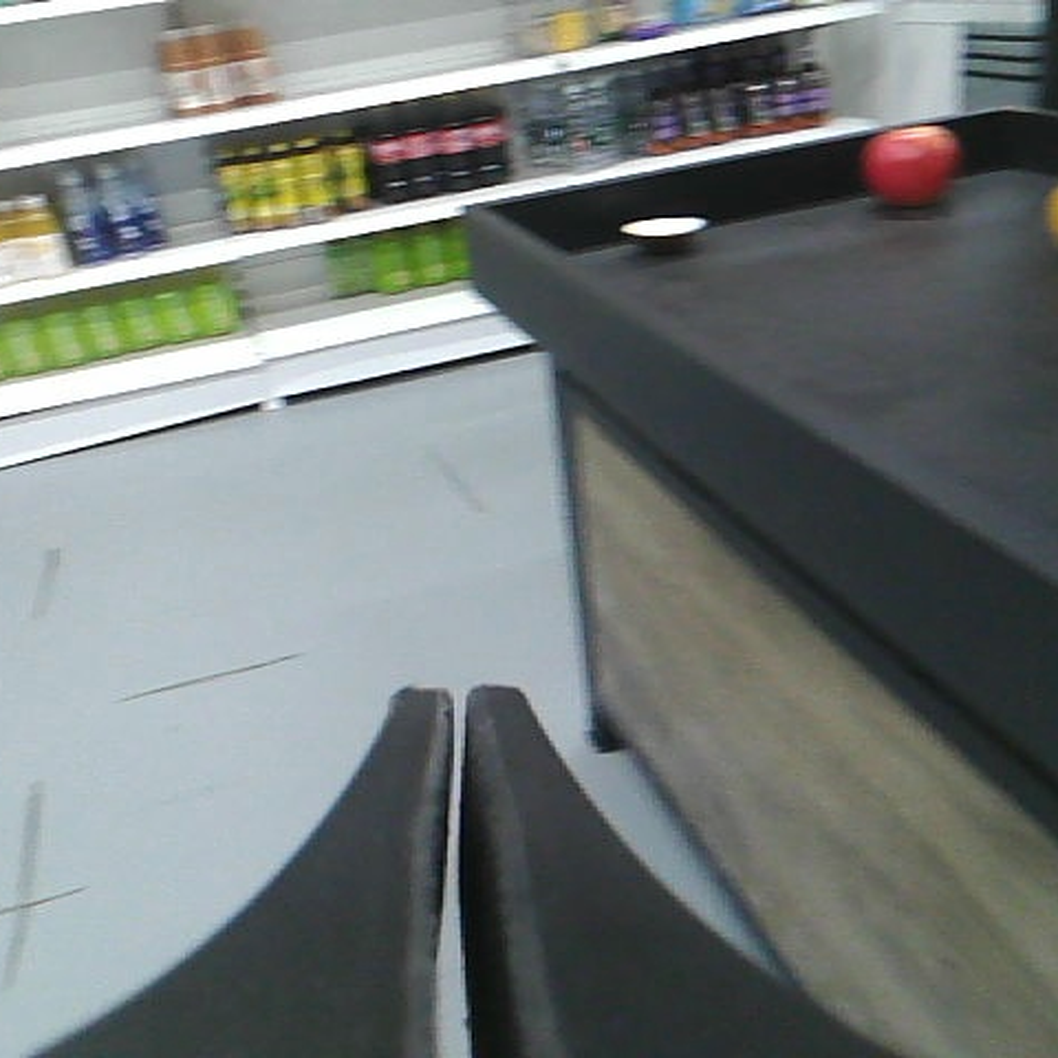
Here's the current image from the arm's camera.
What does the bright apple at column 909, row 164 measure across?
Approximately 0.11 meters.
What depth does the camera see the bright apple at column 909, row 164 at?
Approximately 1.23 meters.
